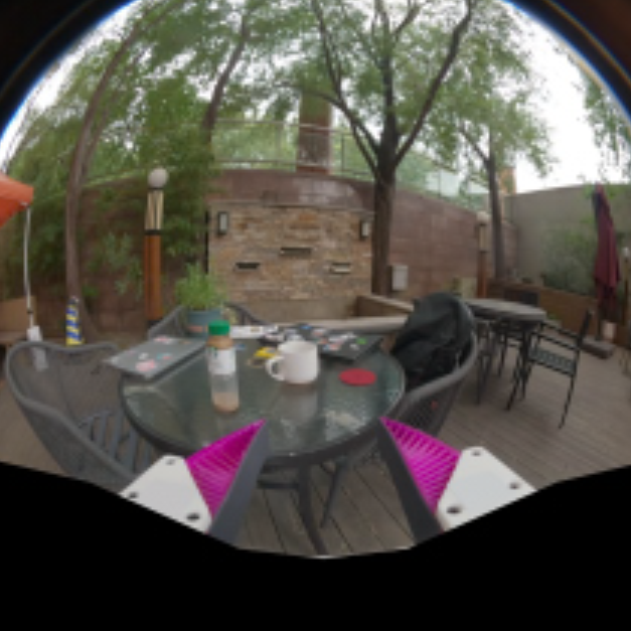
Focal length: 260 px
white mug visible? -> yes
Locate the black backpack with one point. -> column 439, row 342
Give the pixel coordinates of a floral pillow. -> not in view
